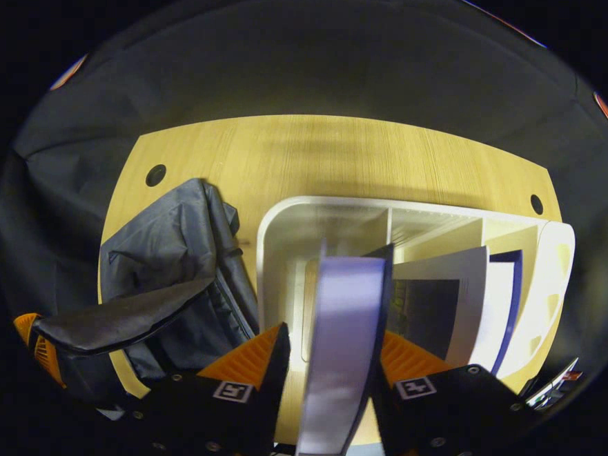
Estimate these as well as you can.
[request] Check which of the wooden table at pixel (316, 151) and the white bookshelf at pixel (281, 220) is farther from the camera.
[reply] the wooden table
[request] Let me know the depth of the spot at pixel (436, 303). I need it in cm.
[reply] 11.8 cm
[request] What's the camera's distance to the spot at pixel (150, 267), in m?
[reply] 0.287 m
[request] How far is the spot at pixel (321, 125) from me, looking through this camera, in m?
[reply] 0.380 m
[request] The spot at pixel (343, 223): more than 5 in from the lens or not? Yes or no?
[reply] yes
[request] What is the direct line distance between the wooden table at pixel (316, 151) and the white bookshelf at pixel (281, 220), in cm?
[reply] 26.0 cm
